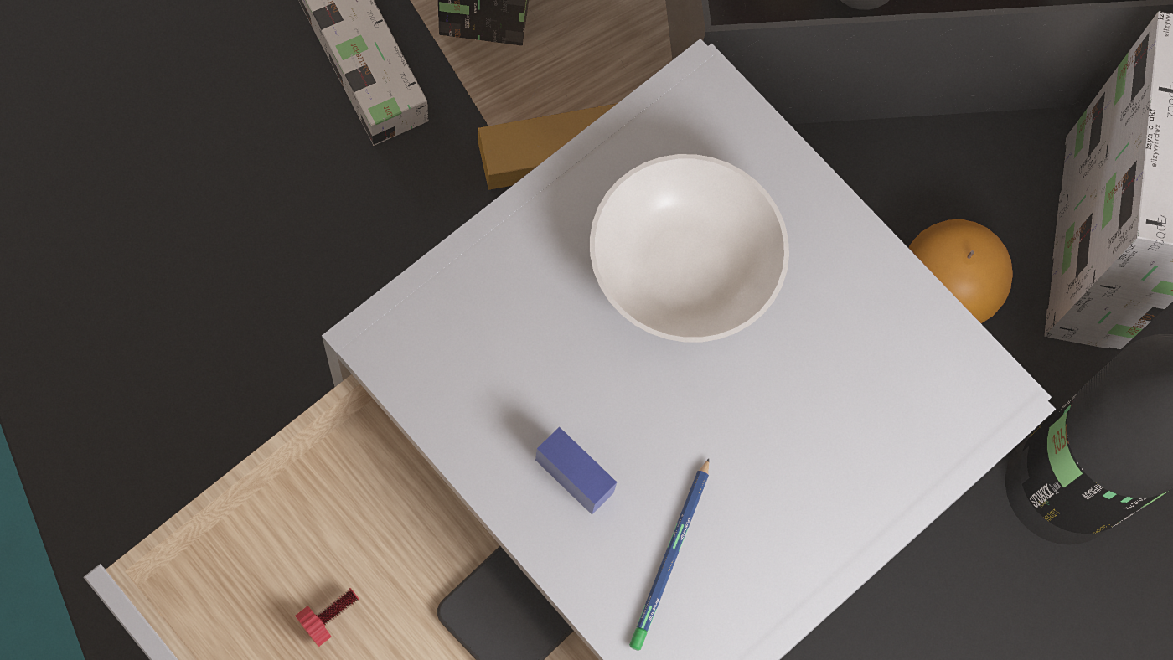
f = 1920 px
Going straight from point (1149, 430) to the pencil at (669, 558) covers 1.0ft.
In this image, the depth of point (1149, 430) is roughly 3.8ft.
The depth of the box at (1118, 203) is 4.3ft.
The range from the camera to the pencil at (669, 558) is 3.7ft.
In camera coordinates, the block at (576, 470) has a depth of 3.6ft.
